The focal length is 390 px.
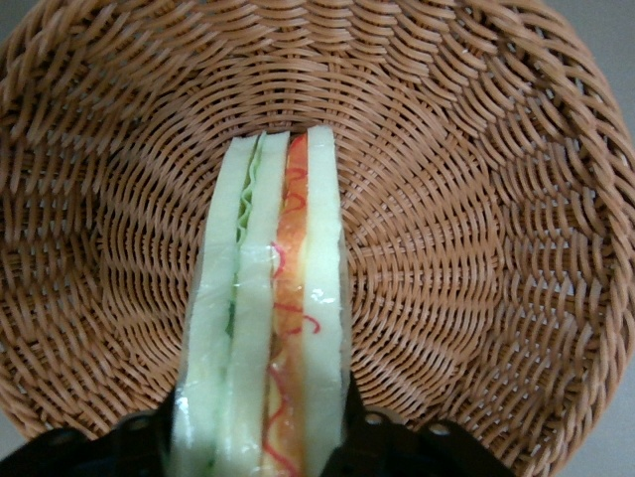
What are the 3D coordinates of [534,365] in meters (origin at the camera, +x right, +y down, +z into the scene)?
(0.103, 0.059, 0.184)

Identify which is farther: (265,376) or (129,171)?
(129,171)

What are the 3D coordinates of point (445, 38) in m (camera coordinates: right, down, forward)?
(0.050, -0.081, 0.151)

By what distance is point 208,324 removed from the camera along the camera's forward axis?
121 millimetres

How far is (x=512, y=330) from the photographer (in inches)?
7.71

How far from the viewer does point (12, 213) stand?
0.172 m

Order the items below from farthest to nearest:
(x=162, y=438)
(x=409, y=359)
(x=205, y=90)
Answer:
1. (x=409, y=359)
2. (x=205, y=90)
3. (x=162, y=438)

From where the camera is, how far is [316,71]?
6.95 inches

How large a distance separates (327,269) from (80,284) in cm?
15.3

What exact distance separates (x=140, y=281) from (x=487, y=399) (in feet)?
0.636

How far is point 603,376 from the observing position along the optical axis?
158 mm

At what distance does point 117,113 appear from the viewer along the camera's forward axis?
0.585ft

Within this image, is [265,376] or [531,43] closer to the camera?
[265,376]

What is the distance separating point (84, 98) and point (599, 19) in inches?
9.51

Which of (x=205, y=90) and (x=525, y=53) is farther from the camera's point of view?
(x=205, y=90)

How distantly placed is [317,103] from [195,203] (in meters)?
0.078

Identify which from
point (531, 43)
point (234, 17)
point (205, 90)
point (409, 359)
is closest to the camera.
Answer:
point (531, 43)

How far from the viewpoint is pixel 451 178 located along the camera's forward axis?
0.610 feet

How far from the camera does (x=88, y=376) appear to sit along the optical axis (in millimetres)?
203

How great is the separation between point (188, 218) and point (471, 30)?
15.2cm

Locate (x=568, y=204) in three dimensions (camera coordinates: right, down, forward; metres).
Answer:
(0.104, -0.017, 0.161)

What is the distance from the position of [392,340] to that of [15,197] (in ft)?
0.626

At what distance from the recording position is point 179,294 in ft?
0.682
